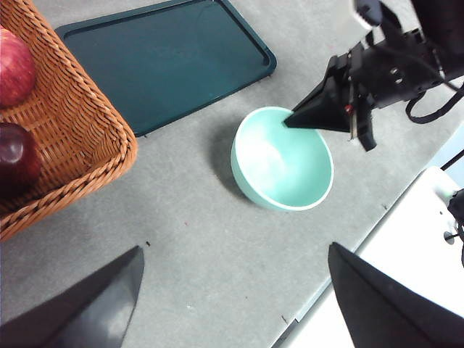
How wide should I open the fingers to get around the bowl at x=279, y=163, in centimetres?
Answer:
12.0 centimetres
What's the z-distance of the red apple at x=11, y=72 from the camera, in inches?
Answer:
11.0 inches
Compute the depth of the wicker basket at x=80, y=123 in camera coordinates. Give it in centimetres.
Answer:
31.9 centimetres
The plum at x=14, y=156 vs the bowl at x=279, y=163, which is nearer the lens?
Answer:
the plum
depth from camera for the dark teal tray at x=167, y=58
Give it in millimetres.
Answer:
428 millimetres
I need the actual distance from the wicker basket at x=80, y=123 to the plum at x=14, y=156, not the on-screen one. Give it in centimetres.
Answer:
7.5 centimetres
